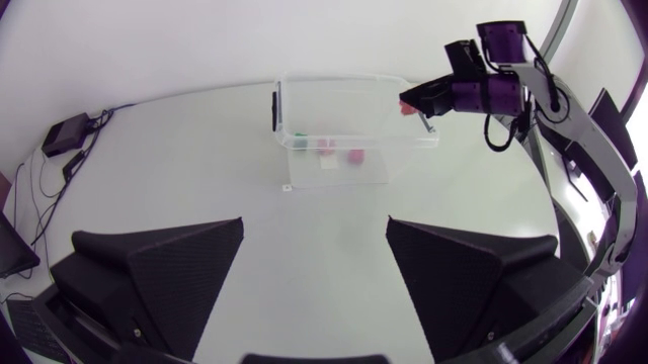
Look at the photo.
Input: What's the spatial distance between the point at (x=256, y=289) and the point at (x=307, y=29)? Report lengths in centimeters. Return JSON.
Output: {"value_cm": 63.9}
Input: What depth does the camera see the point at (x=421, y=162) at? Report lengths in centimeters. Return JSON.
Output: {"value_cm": 55.9}
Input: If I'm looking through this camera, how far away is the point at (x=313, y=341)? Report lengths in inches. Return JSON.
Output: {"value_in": 11.9}
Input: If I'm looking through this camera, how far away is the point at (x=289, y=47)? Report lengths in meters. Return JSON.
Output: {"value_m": 0.599}
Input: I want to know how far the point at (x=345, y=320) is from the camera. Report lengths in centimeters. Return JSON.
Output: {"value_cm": 33.0}
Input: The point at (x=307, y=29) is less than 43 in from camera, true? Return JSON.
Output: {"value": true}
